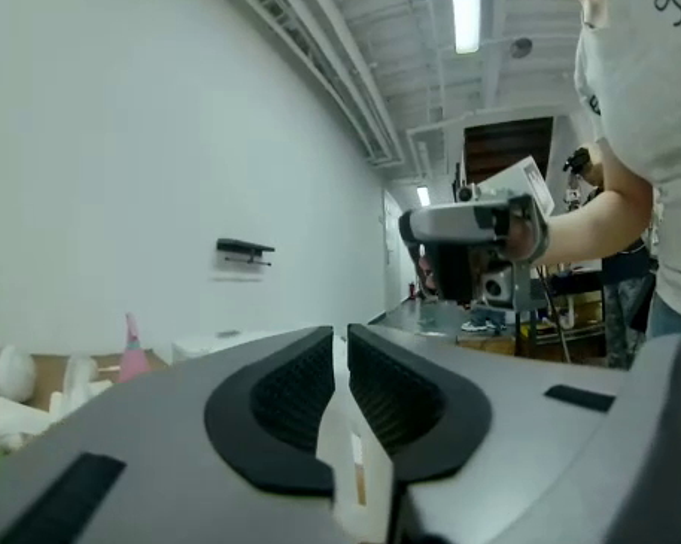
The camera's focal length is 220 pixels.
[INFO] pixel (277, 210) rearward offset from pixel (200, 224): 40 cm
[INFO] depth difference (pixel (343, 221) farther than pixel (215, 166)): 111 cm
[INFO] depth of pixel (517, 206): 17 cm
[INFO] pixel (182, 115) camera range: 64 cm
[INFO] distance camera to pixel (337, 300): 179 cm
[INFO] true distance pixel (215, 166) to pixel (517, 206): 102 cm
